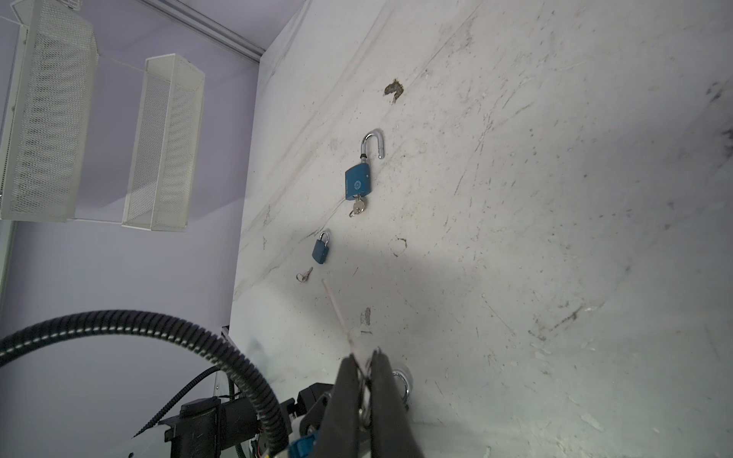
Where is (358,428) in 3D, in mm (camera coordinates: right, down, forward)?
(-1, 50, 67)

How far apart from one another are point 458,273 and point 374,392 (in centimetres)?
16.4

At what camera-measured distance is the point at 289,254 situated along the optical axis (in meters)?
0.455

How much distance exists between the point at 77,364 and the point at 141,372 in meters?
0.114

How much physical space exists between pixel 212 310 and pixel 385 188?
629mm

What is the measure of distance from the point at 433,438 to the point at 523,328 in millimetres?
121

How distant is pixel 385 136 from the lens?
11.91 inches

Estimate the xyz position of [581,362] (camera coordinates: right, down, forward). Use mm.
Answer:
(131, 79, 153)

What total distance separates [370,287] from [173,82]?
20.74 inches

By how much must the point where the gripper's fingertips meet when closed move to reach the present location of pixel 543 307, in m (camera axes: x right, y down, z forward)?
(0.121, 0.003, 0.076)

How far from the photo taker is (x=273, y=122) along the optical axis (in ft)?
1.908

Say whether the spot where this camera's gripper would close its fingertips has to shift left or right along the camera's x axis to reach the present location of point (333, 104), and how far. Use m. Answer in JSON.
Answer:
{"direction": "left", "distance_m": 0.042}

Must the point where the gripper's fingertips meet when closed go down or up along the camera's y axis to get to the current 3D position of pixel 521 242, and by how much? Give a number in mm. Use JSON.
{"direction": "up", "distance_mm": 37}

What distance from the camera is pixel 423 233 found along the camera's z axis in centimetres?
24.8

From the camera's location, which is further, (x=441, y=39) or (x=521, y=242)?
(x=441, y=39)

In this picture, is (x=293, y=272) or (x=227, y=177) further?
(x=227, y=177)

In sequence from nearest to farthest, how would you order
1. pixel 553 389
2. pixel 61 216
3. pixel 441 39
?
pixel 553 389 → pixel 441 39 → pixel 61 216

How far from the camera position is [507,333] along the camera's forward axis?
18.4 centimetres

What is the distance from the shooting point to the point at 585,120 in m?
0.165

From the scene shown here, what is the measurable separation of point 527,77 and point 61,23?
66.1 centimetres

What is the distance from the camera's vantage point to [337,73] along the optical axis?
0.398 metres

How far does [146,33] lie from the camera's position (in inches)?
23.26

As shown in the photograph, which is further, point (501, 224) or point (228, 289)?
point (228, 289)

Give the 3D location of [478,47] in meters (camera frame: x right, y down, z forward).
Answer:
(0.102, -0.143, 0.225)

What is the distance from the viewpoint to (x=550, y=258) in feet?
0.559

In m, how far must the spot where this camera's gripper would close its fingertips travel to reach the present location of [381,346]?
0.192

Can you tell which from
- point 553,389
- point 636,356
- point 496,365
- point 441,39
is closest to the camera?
point 636,356
